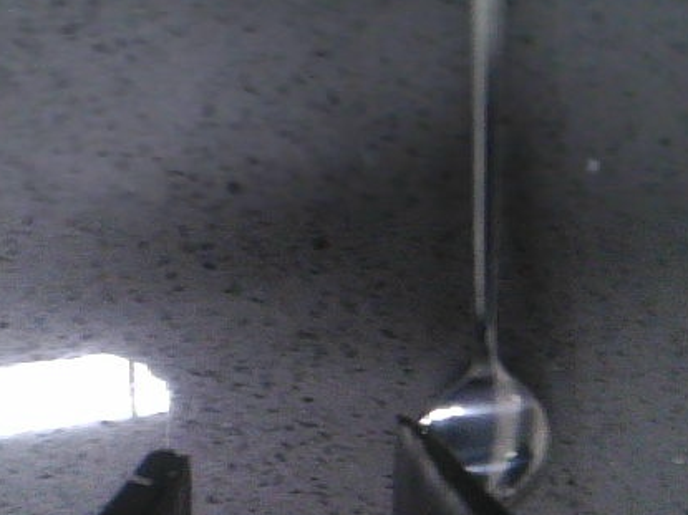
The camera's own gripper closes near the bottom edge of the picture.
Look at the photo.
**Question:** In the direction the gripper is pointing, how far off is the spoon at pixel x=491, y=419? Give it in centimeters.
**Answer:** 9.8 cm

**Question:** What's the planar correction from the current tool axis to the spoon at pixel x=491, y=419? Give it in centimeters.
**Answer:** 5.3 cm to the right; 4.2 cm down

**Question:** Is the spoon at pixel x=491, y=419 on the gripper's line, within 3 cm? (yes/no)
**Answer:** no

